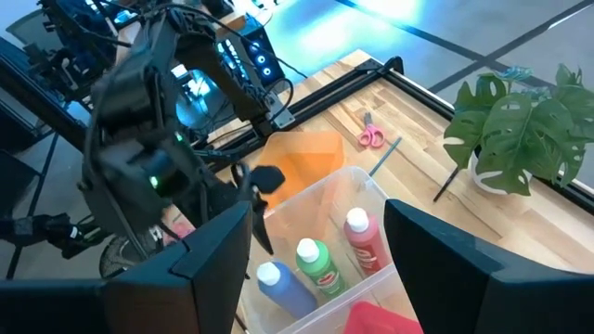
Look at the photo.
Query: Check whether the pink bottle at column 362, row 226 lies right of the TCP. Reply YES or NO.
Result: YES
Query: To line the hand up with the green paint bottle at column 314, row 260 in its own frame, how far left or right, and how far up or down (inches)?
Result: 0.6 in to the right, then 8.4 in down
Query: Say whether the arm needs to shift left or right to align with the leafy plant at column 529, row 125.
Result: right
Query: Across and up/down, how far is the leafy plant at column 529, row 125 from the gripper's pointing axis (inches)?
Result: 11.1 in to the right, then 1.2 in down
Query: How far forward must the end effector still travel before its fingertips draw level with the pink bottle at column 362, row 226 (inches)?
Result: 10.5 in
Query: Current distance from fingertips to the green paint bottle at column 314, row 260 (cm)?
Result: 32.8 cm
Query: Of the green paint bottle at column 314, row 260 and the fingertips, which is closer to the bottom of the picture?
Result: the green paint bottle at column 314, row 260
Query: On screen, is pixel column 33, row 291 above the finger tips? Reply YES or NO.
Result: NO
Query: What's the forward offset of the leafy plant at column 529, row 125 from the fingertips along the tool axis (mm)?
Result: 274 mm
